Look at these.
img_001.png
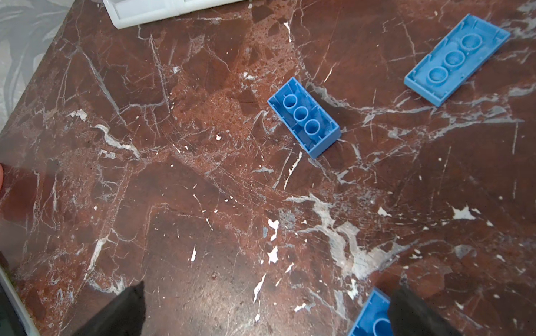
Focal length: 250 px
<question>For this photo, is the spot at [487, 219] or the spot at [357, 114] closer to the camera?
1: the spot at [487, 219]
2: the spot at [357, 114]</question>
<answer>1</answer>
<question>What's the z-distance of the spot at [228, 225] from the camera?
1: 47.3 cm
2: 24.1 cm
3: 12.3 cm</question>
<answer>2</answer>
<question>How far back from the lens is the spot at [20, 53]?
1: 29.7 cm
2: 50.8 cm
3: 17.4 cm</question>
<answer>2</answer>
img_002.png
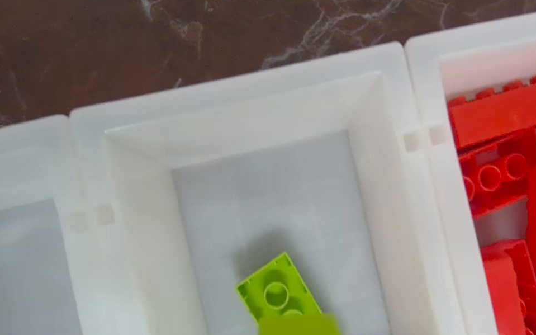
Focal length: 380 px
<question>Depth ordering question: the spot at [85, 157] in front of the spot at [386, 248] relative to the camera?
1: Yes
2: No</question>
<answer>1</answer>
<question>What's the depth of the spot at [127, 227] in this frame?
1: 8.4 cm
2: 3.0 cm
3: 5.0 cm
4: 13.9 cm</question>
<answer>4</answer>
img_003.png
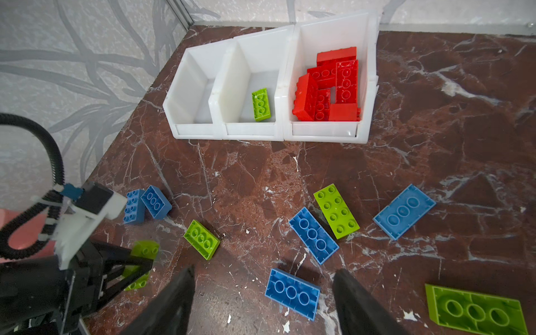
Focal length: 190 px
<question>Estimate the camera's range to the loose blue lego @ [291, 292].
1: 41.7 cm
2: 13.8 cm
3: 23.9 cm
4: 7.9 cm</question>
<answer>3</answer>
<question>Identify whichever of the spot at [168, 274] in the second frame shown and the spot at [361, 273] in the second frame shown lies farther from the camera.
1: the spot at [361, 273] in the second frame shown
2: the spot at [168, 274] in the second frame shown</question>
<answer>1</answer>
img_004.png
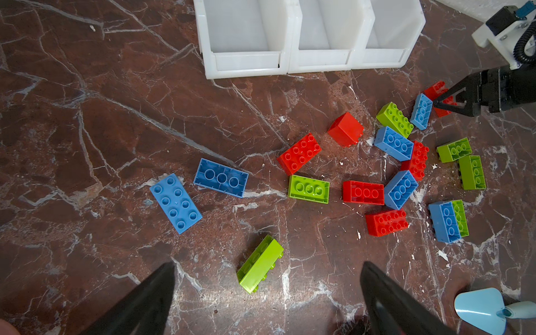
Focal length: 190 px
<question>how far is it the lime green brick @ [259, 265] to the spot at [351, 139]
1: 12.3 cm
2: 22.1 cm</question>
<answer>2</answer>
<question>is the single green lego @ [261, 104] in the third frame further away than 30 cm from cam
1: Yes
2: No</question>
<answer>1</answer>
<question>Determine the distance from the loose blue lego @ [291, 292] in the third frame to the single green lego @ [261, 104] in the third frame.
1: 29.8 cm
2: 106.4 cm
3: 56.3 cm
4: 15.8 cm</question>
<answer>1</answer>
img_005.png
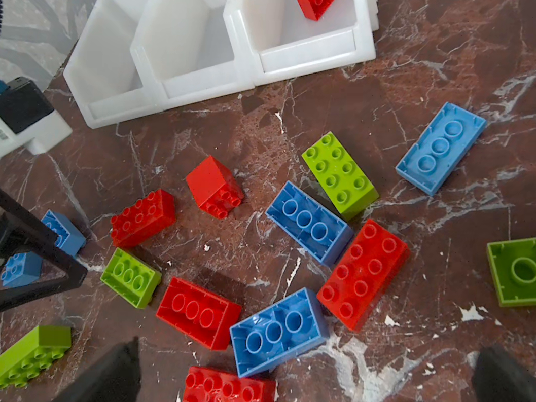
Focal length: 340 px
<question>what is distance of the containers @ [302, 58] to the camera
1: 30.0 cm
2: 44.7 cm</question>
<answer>1</answer>
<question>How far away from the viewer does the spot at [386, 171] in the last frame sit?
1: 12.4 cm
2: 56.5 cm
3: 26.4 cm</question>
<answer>3</answer>
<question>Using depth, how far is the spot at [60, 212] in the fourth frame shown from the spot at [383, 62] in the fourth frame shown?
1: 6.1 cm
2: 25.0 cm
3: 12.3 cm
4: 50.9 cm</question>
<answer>4</answer>
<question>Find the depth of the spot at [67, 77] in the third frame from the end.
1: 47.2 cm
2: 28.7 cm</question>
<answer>1</answer>
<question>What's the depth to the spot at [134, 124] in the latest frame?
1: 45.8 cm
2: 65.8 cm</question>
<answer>1</answer>
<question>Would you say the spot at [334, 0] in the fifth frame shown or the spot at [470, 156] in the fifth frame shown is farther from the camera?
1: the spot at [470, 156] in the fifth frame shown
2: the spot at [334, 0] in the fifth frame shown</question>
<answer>2</answer>
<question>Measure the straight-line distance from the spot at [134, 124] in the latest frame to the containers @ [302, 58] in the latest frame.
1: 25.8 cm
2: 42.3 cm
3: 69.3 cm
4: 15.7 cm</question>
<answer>1</answer>
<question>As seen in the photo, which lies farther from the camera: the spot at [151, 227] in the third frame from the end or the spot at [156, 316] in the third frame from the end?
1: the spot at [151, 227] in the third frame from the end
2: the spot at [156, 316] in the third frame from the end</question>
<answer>1</answer>
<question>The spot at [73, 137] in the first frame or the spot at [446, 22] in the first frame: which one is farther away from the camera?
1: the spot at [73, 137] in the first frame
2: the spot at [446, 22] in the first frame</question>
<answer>1</answer>
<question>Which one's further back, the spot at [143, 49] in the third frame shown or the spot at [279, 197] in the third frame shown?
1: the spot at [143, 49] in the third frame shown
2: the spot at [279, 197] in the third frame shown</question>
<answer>1</answer>
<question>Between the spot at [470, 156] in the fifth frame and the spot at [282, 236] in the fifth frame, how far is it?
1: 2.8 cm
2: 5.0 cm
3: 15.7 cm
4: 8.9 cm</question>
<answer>3</answer>
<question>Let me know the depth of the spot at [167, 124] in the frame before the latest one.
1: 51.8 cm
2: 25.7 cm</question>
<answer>2</answer>
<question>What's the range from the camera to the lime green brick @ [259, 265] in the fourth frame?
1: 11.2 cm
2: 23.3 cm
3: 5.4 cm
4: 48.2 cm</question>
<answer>2</answer>
